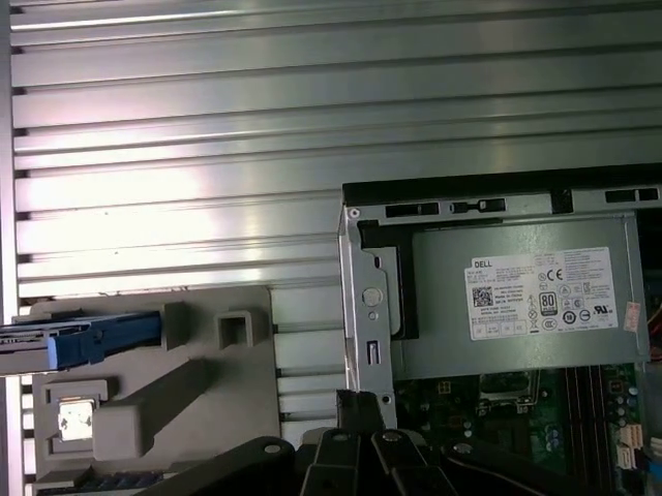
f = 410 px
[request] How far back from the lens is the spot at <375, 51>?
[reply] Its depth is about 0.381 meters.
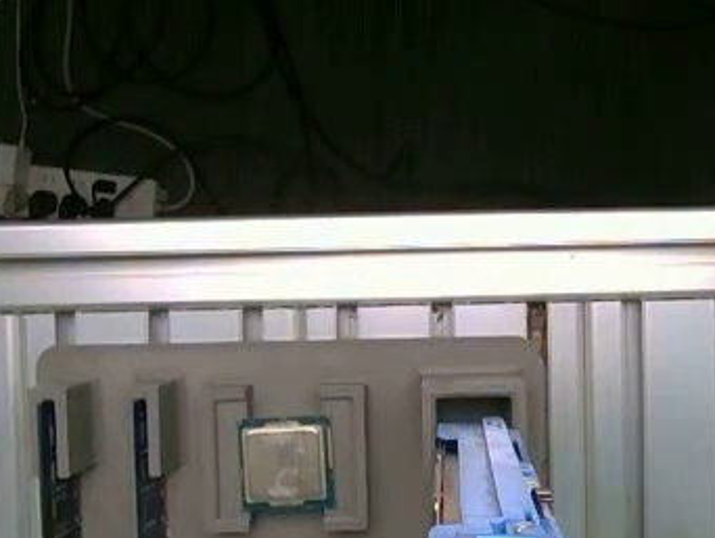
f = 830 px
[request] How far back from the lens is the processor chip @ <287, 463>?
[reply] Its depth is about 0.330 meters.
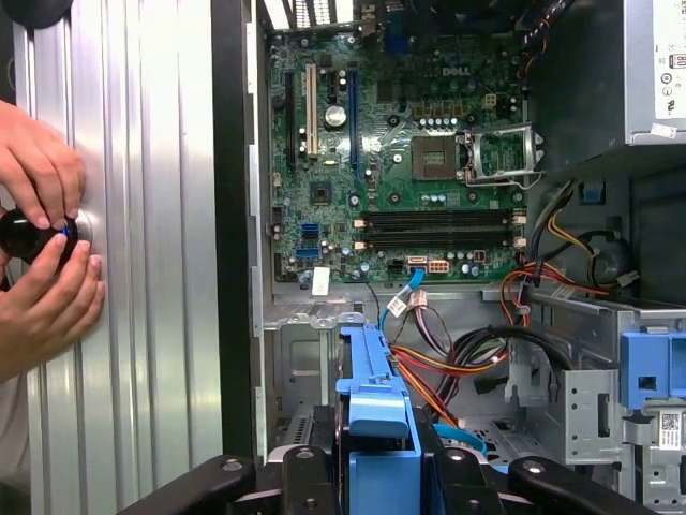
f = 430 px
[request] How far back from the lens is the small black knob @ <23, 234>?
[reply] Its depth is about 0.391 meters.
